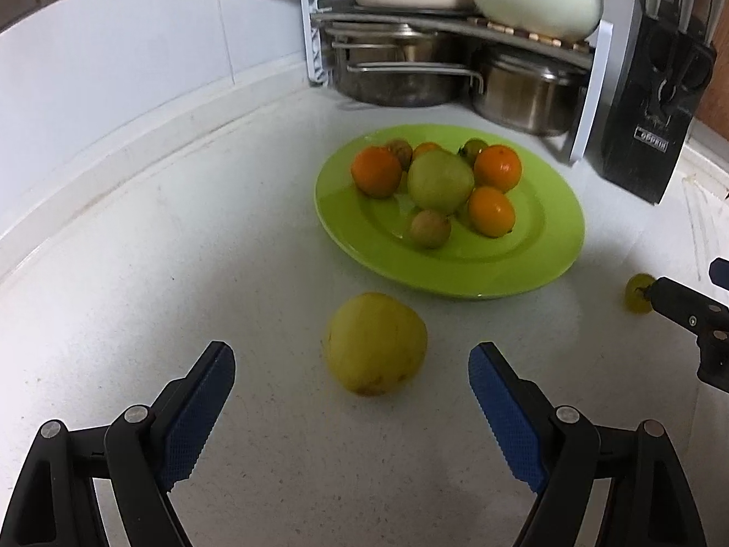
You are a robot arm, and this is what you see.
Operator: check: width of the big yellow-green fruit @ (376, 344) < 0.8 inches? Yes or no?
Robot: no
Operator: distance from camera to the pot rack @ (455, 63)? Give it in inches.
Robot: Around 14.8 inches.
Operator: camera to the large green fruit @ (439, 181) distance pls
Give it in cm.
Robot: It's about 22.5 centimeters away.
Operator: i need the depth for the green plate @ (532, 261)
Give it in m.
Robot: Roughly 0.204 meters from the viewpoint.
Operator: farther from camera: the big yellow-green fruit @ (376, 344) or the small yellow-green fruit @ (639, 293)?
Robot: The small yellow-green fruit, it's more distant.
